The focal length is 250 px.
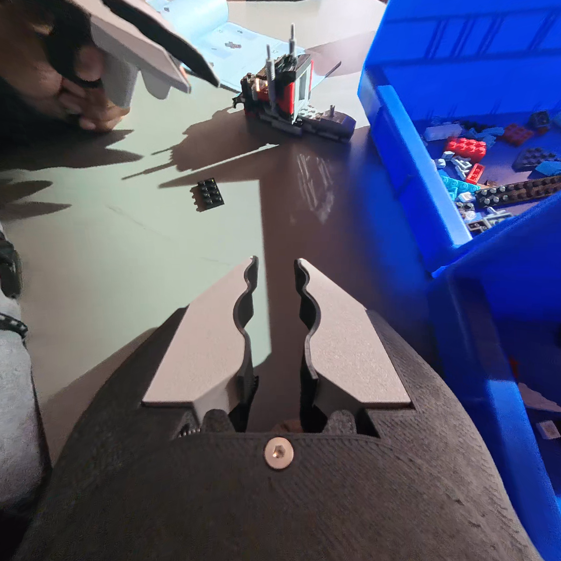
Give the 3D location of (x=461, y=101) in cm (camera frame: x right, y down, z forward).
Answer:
(18.3, -18.0, 25.4)

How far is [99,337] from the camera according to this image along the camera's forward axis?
0.549 ft

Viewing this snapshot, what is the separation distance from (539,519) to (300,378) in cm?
10.7

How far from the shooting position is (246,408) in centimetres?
14.7

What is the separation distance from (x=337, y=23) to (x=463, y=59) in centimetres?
24.7

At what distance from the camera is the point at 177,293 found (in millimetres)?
182

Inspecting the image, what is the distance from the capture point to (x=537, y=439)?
13.5 cm

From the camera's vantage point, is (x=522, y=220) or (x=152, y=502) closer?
(x=152, y=502)

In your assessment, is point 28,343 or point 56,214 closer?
point 28,343

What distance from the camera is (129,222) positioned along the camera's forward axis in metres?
0.212

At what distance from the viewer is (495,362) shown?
10.8 cm

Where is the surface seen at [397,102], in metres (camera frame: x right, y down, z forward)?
(0.092, -0.139, 0.197)

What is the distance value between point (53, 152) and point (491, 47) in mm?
424

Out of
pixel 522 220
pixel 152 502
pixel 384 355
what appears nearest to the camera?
pixel 152 502

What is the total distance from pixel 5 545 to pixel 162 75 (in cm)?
29.2

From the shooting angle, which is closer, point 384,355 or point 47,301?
point 384,355

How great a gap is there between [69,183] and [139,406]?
269mm

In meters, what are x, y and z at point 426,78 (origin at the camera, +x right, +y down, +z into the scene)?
(0.136, -0.188, 0.234)

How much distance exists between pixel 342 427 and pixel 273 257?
149 millimetres

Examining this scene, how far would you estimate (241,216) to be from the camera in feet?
0.701

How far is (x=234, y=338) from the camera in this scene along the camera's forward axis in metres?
0.081

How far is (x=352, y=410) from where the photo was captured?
64 millimetres

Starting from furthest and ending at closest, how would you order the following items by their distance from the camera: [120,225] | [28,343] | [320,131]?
[320,131] → [120,225] → [28,343]
